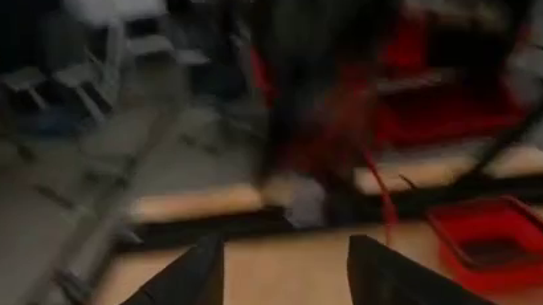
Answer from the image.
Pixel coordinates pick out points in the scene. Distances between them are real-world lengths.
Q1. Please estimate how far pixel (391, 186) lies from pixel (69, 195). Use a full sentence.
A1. The Euclidean distance from pixel (391, 186) to pixel (69, 195) measures 2.68m.

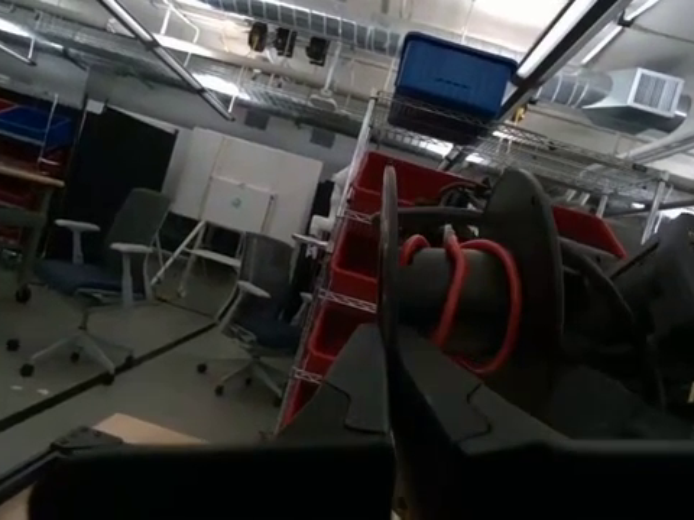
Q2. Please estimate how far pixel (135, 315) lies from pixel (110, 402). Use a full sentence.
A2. The Euclidean distance from pixel (135, 315) to pixel (110, 402) measures 1.63m.

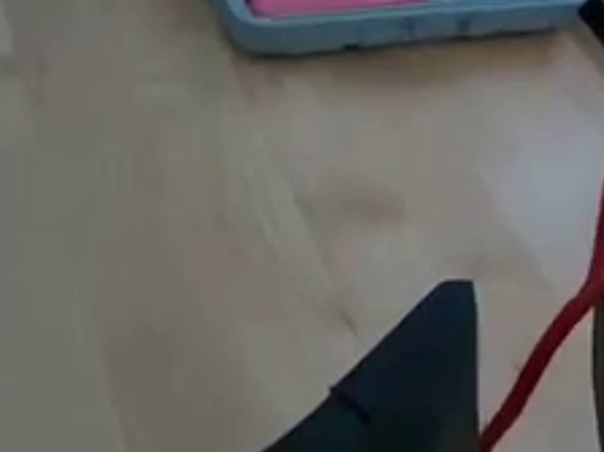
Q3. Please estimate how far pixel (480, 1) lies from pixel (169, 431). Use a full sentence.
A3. The Euclidean distance from pixel (480, 1) to pixel (169, 431) measures 0.27m.

